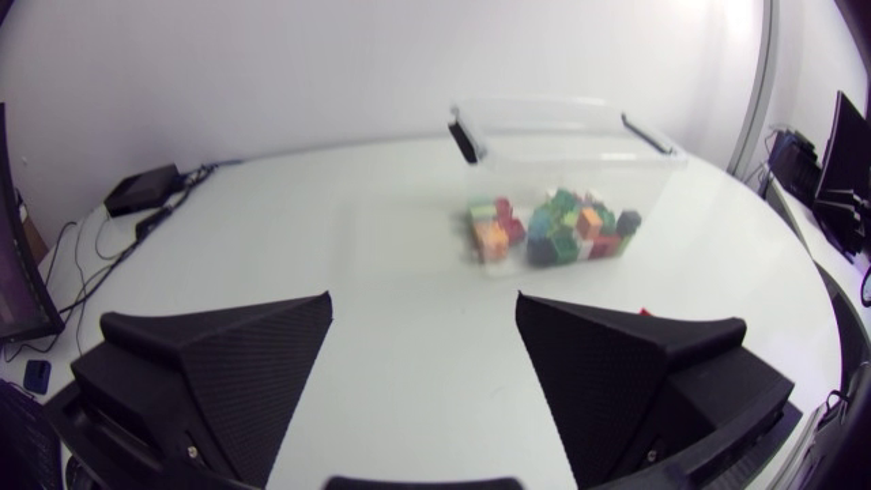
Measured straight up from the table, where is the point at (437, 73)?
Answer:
It's 15.6cm up.
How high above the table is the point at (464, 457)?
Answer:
Its height is 0.0cm.
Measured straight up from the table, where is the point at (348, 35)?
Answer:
It's 25.5cm up.
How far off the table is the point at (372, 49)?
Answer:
Its height is 21.9cm.
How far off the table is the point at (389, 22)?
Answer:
It's 27.6cm up.
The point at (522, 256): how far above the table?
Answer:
It's 2.7cm up.
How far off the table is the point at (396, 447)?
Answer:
Its height is 0.0cm.
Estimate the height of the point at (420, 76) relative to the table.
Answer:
Its height is 15.0cm.
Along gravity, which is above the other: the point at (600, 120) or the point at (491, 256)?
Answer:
It's the point at (600, 120).
